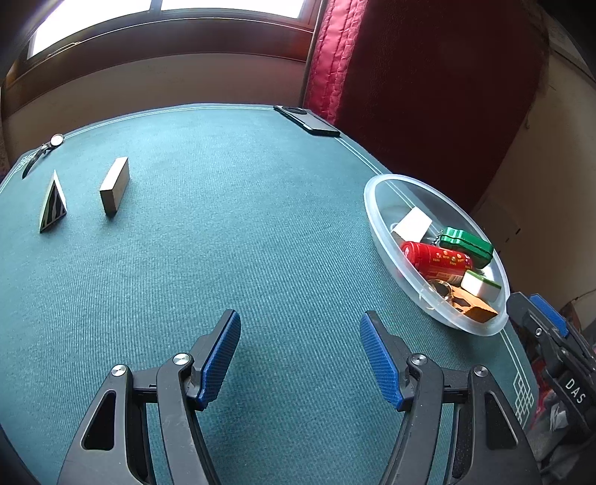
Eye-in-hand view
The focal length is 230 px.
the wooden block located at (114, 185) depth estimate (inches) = 6
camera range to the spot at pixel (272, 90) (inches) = 22
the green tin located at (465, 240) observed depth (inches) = 8
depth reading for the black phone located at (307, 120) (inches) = 16
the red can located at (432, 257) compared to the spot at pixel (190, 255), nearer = spot at pixel (190, 255)
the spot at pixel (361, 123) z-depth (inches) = 19
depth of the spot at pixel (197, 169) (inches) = 9
